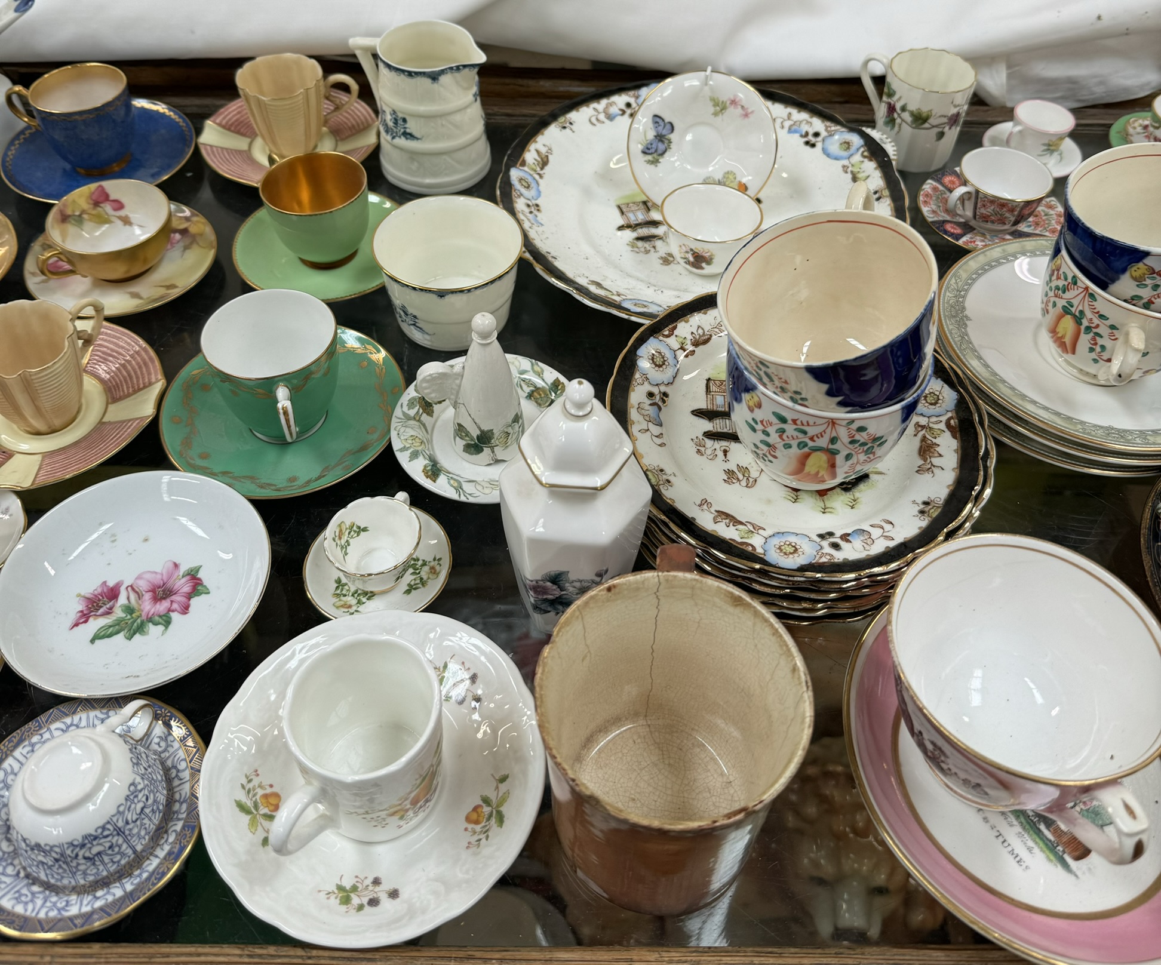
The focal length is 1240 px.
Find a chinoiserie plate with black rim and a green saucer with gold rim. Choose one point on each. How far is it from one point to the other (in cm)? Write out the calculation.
Chinoiserie plate with black rim: at (628, 227), depth ≈ 72.4 cm
Green saucer with gold rim: at (285, 462), depth ≈ 61.1 cm
Offset across the image ≈ 22.2 cm
Depth offset = 72.4 - 61.1 = 11.3 cm
Distance = √(offset across the image² + depth offset²) = √(22.2² + 11.3²) = 24.9 cm
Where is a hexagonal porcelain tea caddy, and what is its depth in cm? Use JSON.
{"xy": [571, 504], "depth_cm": 49.9}
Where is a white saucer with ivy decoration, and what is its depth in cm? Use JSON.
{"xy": [403, 863], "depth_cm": 48.2}
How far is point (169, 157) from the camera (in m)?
0.777
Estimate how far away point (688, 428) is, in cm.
59.2
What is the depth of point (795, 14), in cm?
84.3
